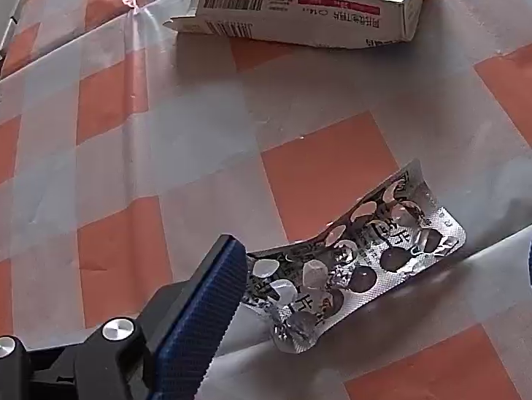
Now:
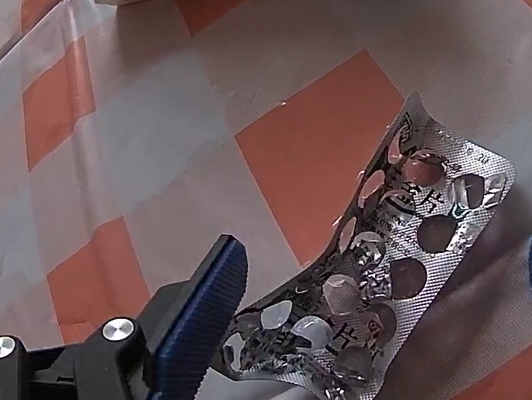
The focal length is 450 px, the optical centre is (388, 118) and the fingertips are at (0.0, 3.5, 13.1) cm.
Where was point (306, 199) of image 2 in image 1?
[306, 206]
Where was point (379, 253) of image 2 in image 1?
[351, 257]
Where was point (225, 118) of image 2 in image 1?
[256, 139]
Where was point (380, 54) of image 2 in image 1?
[379, 116]
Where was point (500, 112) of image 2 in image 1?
[455, 173]
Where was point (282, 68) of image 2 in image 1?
[305, 111]
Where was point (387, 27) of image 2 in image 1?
[387, 97]
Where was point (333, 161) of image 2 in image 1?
[331, 185]
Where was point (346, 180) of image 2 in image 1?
[338, 199]
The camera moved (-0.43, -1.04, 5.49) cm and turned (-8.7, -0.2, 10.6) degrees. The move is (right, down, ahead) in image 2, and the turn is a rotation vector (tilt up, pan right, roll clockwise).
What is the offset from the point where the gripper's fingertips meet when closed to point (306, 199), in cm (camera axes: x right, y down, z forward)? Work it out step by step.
In image 1: (306, 206)
Lens distortion: small
With the camera's turn undone = (306, 206) rotated by (8.7, 0.2, -10.6) degrees = (320, 150)
Parallax in y = 150 - 199 = -49 px
Pixels from centre = 150 - 118 = 32 px
Depth = (focal length × move down - pixels from centre × move ahead) / parallax = (450 × (-1.04) - 32 × 5.49) / (-49) = (-468 - 175.68) / (-49) = -643.68 / (-49) = 13.1 cm
Right of the camera = (x - centre x) × depth / focal length = (306 - 388) × 13.1 / 450 = -2.4 cm
Down from the camera = (y - centre y) × depth / focal length = (199 - 118) × 13.1 / 450 = 2.4 cm
From the fingertips = (right, down, depth) - fingertips = (-2.4, 2.4, 13.1) - (0.0, 3.5, 13.1) = (-2.4, -1.1, 0.0) cm
Between the fingers? maybe
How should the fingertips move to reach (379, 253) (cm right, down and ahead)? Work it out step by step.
In image 1: (351, 257)
Lens distortion: small
With the camera's turn undone = (351, 257) rotated by (8.7, 0.2, -10.6) degrees = (373, 189)
Parallax in y = 189 - 253 = -64 px
Pixels from centre = 189 - 118 = 71 px
Depth = (focal length × move down - pixels from centre × move ahead) / parallax = (450 × (-1.04) - 71 × 5.49) / (-64) = (-468 - 389.79) / (-64) = -857.79 / (-64) = 13.4 cm
Right of the camera = (x - centre x) × depth / focal length = (379 - 388) × 13.4 / 450 = -0.3 cm
Down from the camera = (y - centre y) × depth / focal length = (253 - 118) × 13.4 / 450 = 4.0 cm
From the fingertips = (right, down, depth) - fingertips = (-0.3, 4.0, 13.4) - (0.0, 3.5, 13.1) = (-0.3, 0.5, 0.3) cm
Between the fingers? yes
